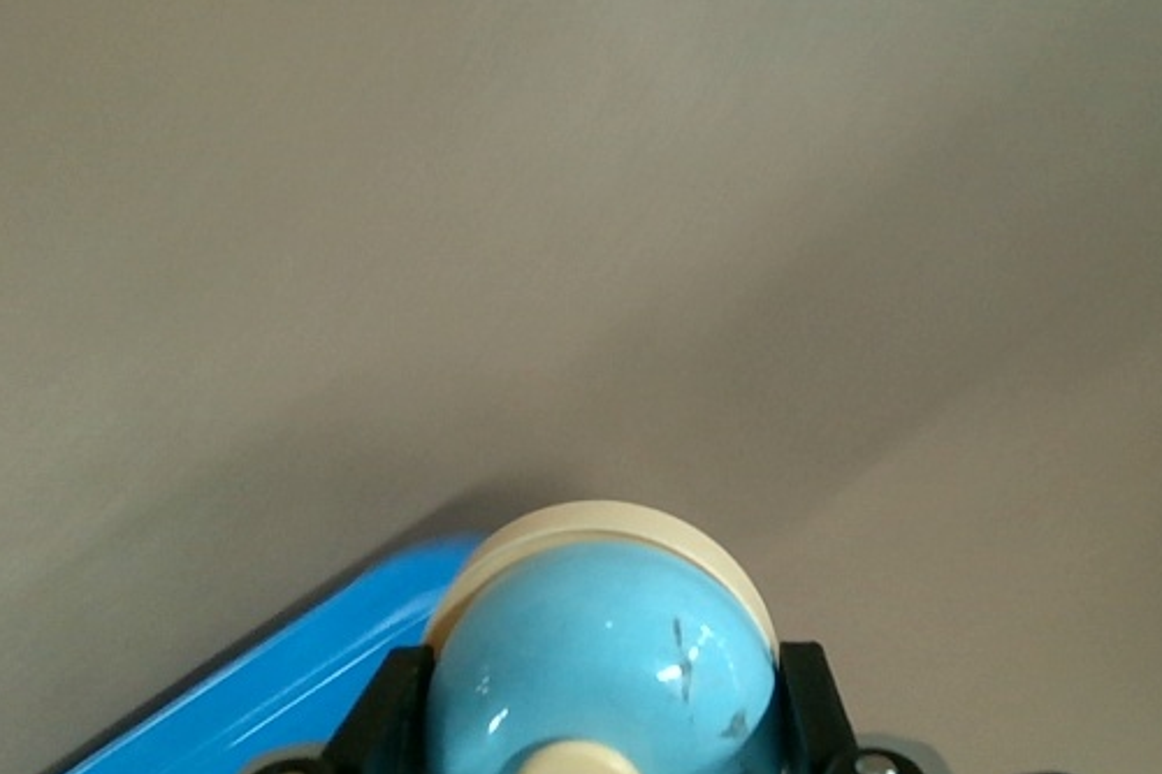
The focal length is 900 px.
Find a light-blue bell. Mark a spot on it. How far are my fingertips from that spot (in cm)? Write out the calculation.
Where the fingertips would meet: at (604, 682), depth: about 16.4 cm
Light-blue bell: at (604, 687), depth: about 12.6 cm
Forward = object depth - fingertip depth = 12.6 - 16.4 = -3.8 cm
Right of the fingertips: about 0.2 cm
Down from the fingertips: about -1.3 cm
Distance = sqrt(forward^2 + right^2 + down^2) = sqrt((-3.8)^2 + 0.2^2 + (-1.3)^2) = 4.0 cm
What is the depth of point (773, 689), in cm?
13.8
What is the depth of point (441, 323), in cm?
24.7
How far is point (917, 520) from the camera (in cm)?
28.0
